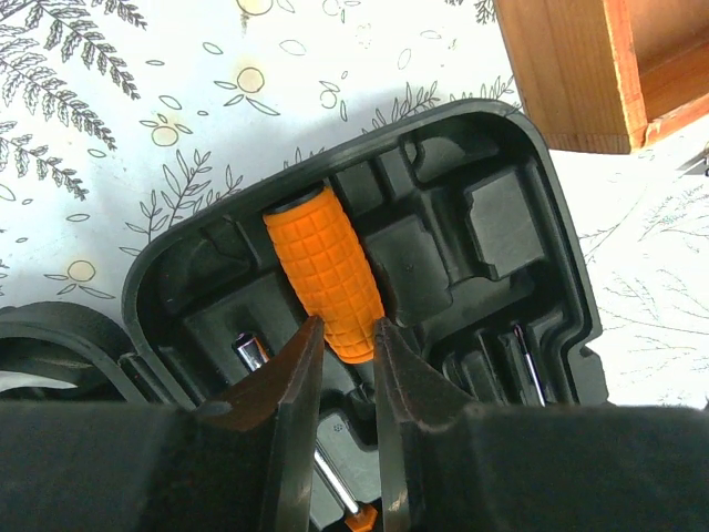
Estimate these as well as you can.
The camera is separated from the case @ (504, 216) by 0.15 m.
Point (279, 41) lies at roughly 0.14 m from the camera.
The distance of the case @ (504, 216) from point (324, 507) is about 0.13 m.
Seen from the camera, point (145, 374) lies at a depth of 0.13 m.
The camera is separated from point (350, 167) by 0.15 m.
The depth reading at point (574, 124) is 0.14 m.
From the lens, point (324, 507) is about 0.17 m away.
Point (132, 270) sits 0.12 m from the camera.
